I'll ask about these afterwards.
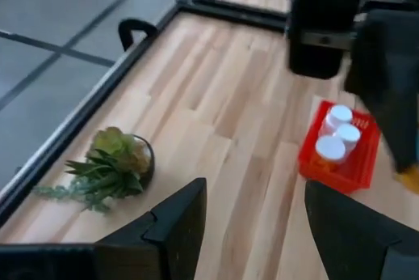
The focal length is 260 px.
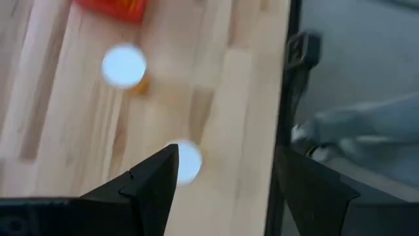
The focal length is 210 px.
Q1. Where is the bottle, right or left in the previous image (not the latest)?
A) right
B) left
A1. A

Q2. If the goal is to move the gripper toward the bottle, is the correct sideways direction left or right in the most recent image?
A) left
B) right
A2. A

